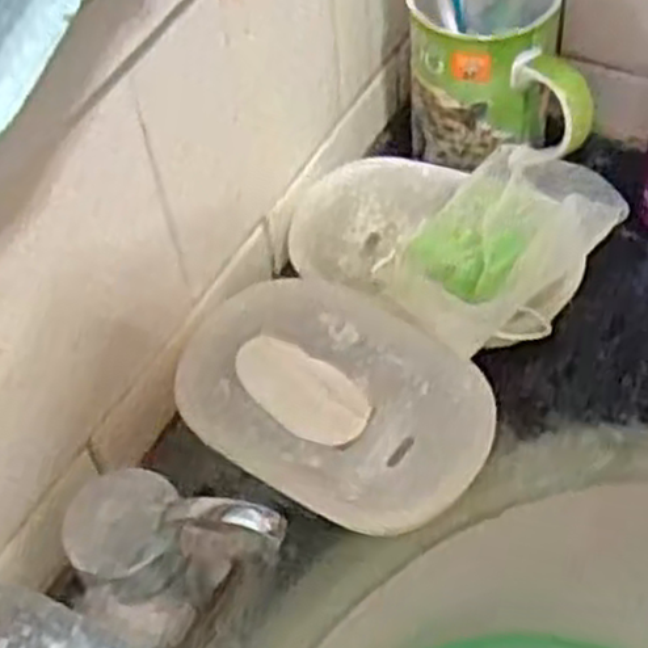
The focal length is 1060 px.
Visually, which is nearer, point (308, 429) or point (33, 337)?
point (33, 337)

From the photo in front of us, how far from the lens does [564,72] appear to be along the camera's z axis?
0.508 meters

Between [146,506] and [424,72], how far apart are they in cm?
27.0

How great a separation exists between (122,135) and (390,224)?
0.648 feet

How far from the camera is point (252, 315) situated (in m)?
0.523

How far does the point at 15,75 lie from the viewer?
28.9 cm

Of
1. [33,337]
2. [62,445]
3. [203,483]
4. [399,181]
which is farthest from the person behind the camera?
[399,181]

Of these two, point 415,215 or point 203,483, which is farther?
point 415,215

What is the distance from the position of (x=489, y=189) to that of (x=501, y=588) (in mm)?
215

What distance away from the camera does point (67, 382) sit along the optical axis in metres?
0.439

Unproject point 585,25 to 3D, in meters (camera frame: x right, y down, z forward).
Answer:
(0.143, -0.163, 0.573)

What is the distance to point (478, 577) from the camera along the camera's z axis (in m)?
0.575

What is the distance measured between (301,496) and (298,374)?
0.233 feet

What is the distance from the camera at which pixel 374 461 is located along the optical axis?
0.486 metres

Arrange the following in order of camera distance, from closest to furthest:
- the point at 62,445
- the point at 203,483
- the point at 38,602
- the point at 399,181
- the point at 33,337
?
the point at 38,602, the point at 33,337, the point at 62,445, the point at 203,483, the point at 399,181

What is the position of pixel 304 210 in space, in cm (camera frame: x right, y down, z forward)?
(-1.0, -6.1, 56.7)

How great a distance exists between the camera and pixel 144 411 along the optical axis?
504mm

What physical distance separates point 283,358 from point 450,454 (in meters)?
0.099

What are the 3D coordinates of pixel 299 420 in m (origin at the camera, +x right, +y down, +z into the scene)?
(-0.011, 0.045, 0.499)

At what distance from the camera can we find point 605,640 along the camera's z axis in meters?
0.554

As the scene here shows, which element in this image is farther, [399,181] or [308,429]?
[399,181]

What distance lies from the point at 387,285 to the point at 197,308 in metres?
0.094

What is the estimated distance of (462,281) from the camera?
526 millimetres
